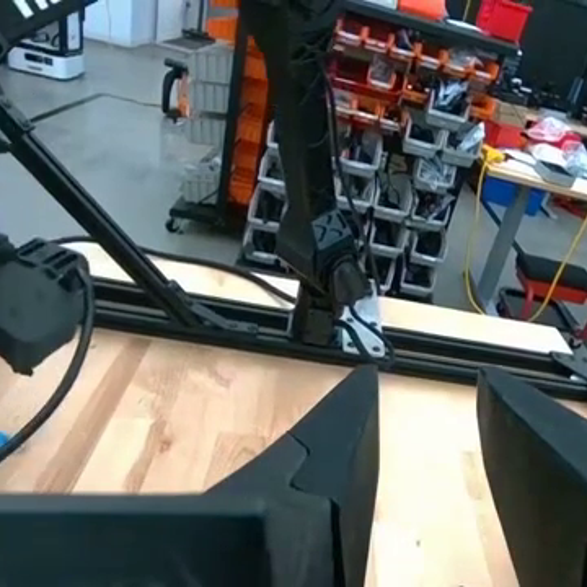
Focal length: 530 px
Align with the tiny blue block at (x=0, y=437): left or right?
left
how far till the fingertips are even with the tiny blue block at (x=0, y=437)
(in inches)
9.9 inches
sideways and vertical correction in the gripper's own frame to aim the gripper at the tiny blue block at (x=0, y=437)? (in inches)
left: 12.1 inches / down: 7.7 inches
